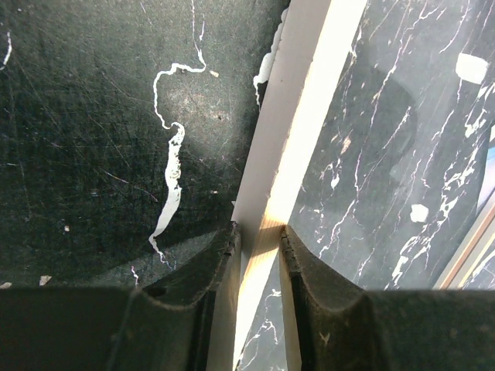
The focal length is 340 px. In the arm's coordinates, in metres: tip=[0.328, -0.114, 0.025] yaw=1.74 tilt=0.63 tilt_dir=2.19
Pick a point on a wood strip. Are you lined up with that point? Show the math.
Wood strip: pixel (322, 22)
Where the gripper would land if lowered straight down: (259, 228)
Offset right in the image: about 0.019 m
Offset up in the image: about 0.083 m
Image right, in the arm's axes = (cos(yaw), sin(yaw)) = (cos(1.74), sin(1.74)) = (-0.168, 0.986)
Image up, in the arm's axes = (-sin(yaw), cos(yaw)) = (-0.986, -0.168)
Move = offset right * image right + offset up * image up = 0.019 * (-0.168, 0.986) + 0.083 * (-0.986, -0.168) = (-0.085, 0.005) m
Goal = tip + move = (0.328, -0.114) + (-0.085, 0.005) = (0.243, -0.109) m
Distance to move = sqrt((-0.085)^2 + 0.005^2) = 0.085 m
Lined up (within 0.02 m)? 0.085 >= 0.02, so no
